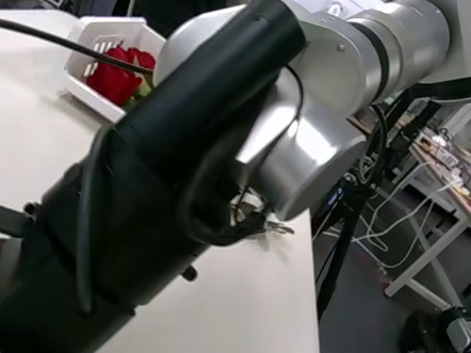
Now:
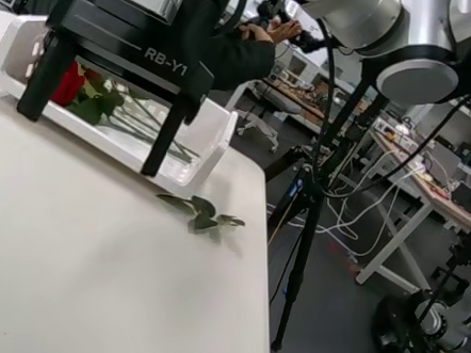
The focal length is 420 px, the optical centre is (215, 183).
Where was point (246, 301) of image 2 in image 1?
[296, 310]
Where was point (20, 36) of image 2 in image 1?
[84, 37]
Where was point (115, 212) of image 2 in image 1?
hidden
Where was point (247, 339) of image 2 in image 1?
[299, 349]
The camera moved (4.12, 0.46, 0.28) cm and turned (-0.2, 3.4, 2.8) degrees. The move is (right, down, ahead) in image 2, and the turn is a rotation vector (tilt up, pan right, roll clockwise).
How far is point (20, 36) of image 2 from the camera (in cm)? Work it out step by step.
Same point in image 1: (84, 37)
Lens distortion: small
With the camera's turn undone = (84, 37) rotated by (0.2, -3.4, -2.8) degrees = (49, 40)
Disparity in x = 49 − 20 = 29 px
Pixels from centre = 49 − 215 = -166 px
Depth = (focal length × move right − pixels from centre × move ahead) / disparity = (420 × 4.12 − (-166) × 0.28) / 29 = (1730.4 − (-46.48)) / 29 = 1776.88 / 29 = 61.3 cm
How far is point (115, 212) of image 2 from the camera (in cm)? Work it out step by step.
Same point in image 1: hidden, so can't triangulate
Depth by eye ≈ 55.9 cm
